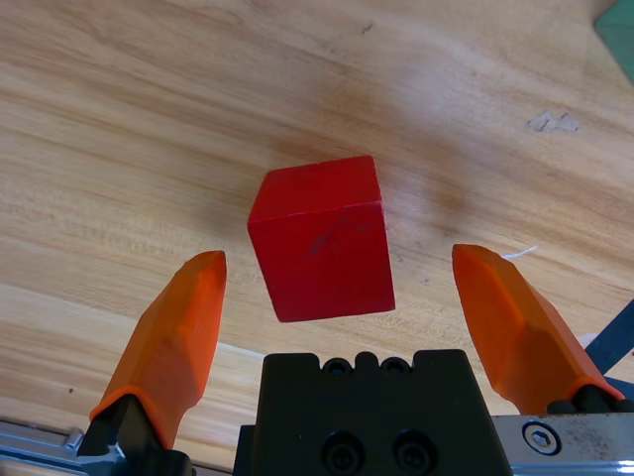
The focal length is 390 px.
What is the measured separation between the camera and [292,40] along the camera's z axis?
0.407 feet

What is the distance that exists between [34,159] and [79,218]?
28 millimetres

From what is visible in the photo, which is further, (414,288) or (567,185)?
(414,288)

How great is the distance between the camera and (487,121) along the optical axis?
13.4cm

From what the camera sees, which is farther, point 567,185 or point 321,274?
point 567,185

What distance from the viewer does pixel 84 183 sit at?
0.154 meters

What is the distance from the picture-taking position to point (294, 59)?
0.127m

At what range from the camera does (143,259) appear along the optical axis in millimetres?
171

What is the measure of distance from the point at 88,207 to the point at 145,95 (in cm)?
5.6

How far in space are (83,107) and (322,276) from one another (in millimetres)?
105

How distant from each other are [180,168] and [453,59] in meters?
0.103

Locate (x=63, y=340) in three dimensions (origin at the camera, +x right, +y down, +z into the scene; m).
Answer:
(-0.131, 0.052, 0.200)

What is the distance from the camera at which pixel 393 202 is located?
15.1cm

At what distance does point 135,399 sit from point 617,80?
16.6 cm

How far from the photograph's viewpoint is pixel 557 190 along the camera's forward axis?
14.5 cm

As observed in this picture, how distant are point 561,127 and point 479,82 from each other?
34 mm

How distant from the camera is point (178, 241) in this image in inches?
6.51

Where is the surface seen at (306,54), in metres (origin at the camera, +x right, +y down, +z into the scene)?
(-0.003, -0.061, 0.126)

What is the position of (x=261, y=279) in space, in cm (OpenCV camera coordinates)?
(-2.4, 1.7, 17.3)

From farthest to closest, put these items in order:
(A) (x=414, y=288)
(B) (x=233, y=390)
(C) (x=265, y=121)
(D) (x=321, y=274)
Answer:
(B) (x=233, y=390) > (A) (x=414, y=288) > (C) (x=265, y=121) > (D) (x=321, y=274)

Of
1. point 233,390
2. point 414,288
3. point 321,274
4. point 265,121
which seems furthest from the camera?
point 233,390

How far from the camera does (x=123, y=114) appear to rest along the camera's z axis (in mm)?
139
